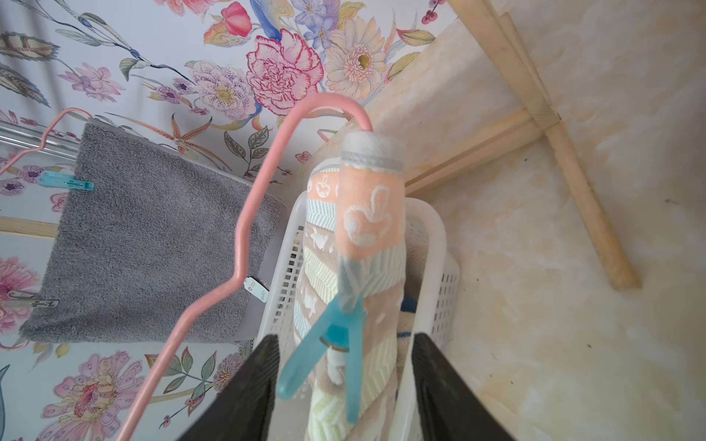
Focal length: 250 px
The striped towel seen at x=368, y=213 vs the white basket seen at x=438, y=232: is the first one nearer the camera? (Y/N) Y
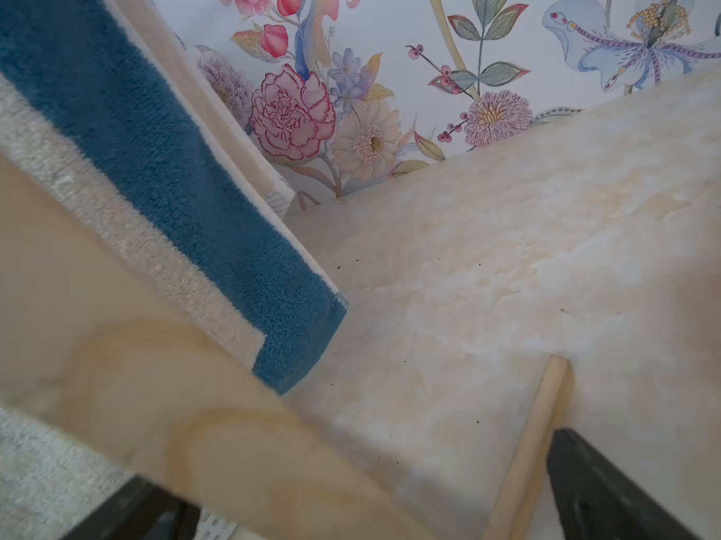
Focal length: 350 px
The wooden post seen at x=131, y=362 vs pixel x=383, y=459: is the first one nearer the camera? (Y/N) Y
